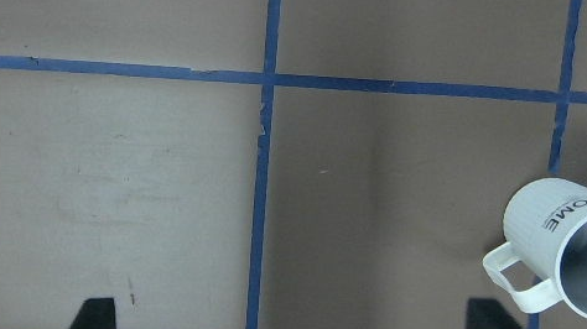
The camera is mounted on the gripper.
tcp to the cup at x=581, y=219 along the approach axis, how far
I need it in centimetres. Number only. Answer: 23
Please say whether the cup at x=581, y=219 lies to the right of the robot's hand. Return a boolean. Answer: True
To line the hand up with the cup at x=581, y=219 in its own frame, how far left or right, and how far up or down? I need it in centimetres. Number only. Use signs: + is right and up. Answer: [22, -5]
